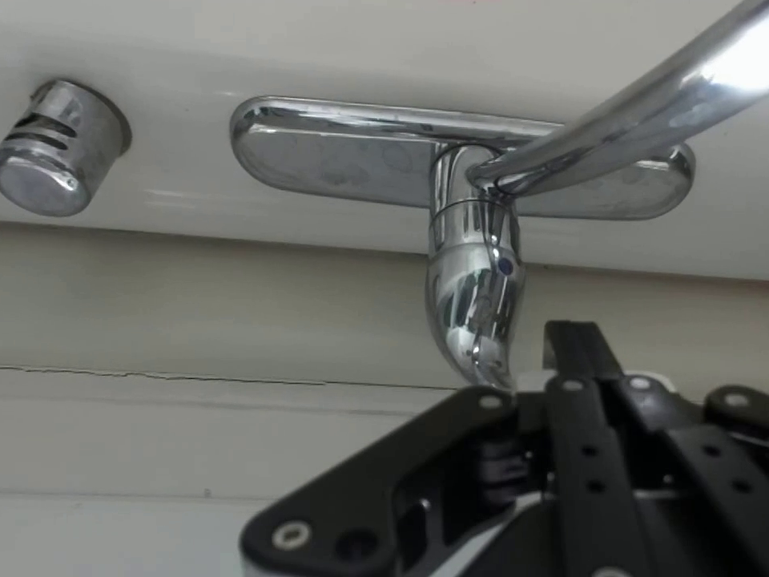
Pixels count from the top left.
1. Could you check which is nearer to the camera, the faucet handle or the metal cap? Answer in JSON.
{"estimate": "faucet handle"}
2. What is the maximum extent of the metal cap (inches)? Answer in JSON.
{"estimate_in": 2.7}
3. Can you estimate how far the faucet handle near [475, 316] is from the metal cap near [59, 151] (inches)? Answer in JSON.
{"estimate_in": 8.4}
